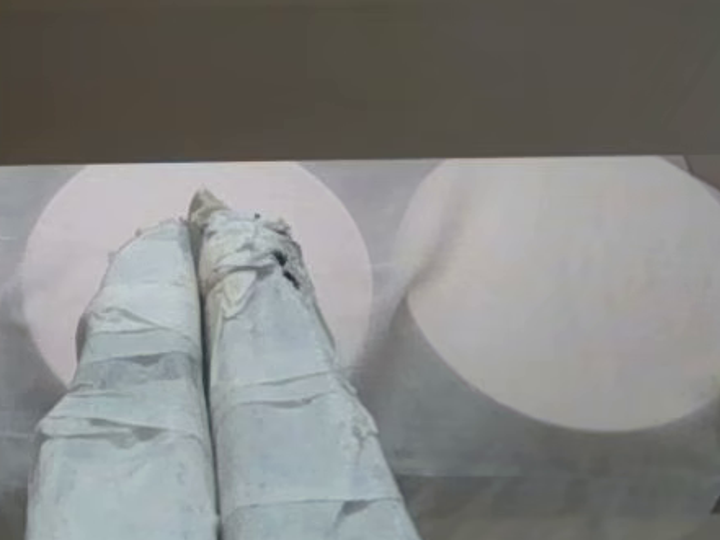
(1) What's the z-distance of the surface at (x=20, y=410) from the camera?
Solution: About 66.3 centimeters
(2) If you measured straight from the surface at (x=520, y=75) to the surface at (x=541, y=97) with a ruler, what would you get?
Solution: About 1.8 centimeters
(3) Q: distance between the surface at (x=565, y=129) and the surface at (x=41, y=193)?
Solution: About 44.2 centimeters
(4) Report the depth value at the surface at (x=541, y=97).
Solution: About 37.8 centimeters
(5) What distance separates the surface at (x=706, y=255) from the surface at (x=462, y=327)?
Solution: About 18.1 centimeters
